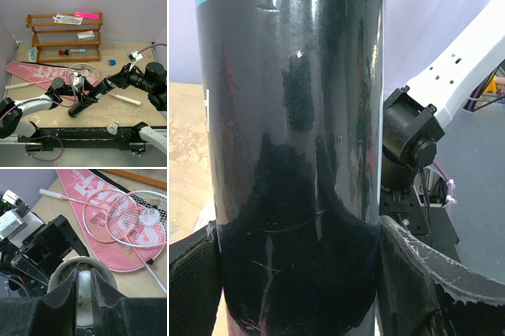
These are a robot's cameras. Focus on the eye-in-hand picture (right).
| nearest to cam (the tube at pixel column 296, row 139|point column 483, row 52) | the tube at pixel column 296, row 139 |
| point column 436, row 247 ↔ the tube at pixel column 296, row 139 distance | 14.9 inches |
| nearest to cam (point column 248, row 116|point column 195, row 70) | point column 248, row 116 |
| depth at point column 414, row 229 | 17.0 inches |
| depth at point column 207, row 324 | 4.5 inches |
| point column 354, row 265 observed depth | 4.2 inches |
